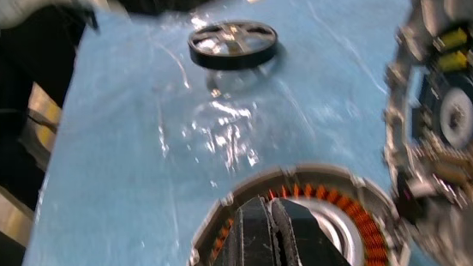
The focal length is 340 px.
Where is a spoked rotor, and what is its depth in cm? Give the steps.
Pixel: (232, 43)
Opposite edges: (189, 48), (277, 43)
Apparent size = sqrt((277 - 189)^2 + (48 - 43)^2) = 88 px
Real size: about 8.2 cm
Distance from the camera = focal length * real size / apparent size = 340 * 8.2 / 88 = 31.7 cm
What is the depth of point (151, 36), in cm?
45.4
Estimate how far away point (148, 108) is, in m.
0.33
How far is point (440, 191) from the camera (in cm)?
10.7
